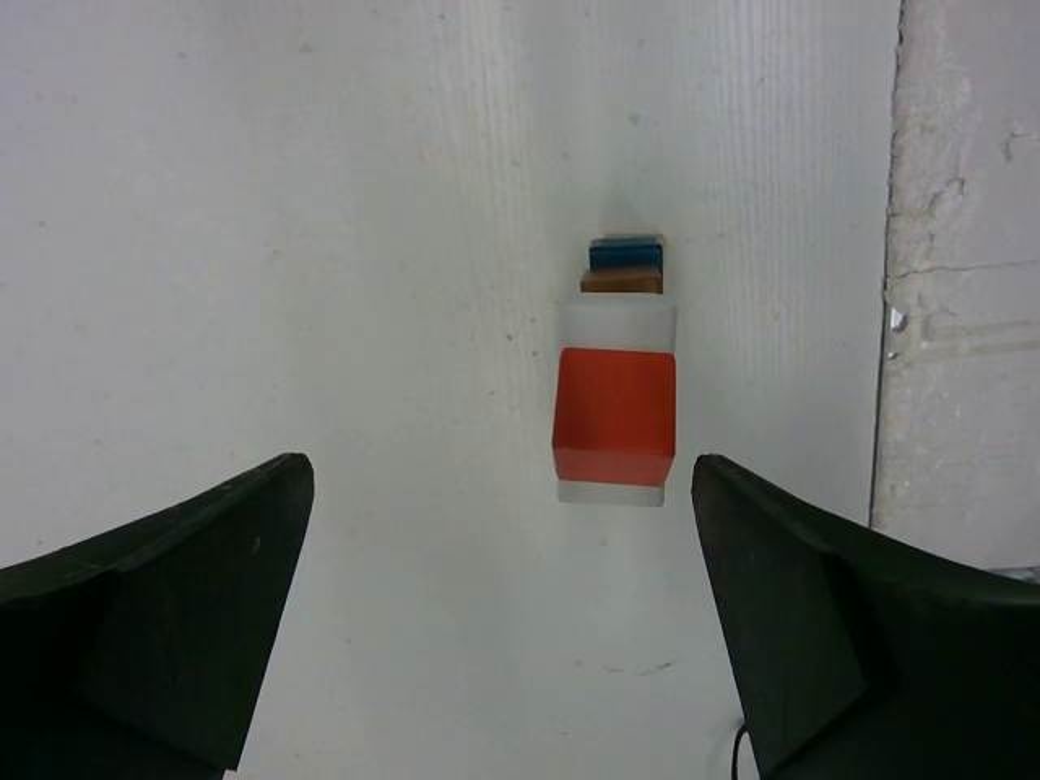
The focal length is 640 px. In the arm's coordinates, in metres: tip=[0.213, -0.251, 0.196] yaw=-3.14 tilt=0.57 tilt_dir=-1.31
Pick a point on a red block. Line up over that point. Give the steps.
Red block: at (615, 397)
Where the gripper would land: (568, 337)
Gap right in the image ≈ 0.026 m
Gap up in the image ≈ 0.021 m (measured in the arm's xy plane; from this camera angle, the point appears below the landing spot)
Image right, in the arm's axes = (cos(yaw), sin(yaw)) = (cos(-3.14), sin(-3.14)) = (-1.000, -0.002)
Image up, in the arm's axes = (-sin(yaw), cos(yaw)) = (0.002, -1.000)
Move = gap right * image right + gap up * image up = 0.026 * (-1.000, -0.002) + 0.021 * (0.002, -1.000) = (-0.026, -0.021) m
Target = tip + move = (0.213, -0.251) + (-0.026, -0.021) = (0.187, -0.272) m
Length of the move = sqrt((-0.026)^2 + (-0.021)^2) = 0.033 m
Already lined up (within 0.02 m)? 0.033 >= 0.02, so no
